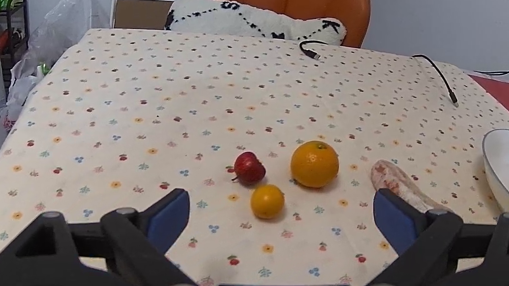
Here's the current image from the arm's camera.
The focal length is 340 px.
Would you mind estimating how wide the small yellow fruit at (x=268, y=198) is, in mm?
Approximately 24 mm.
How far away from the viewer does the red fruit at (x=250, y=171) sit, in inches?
10 in from the camera.
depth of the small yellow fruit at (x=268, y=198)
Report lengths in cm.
Depth: 23 cm.
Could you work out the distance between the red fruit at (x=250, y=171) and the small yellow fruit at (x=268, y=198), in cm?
The distance is about 3 cm.
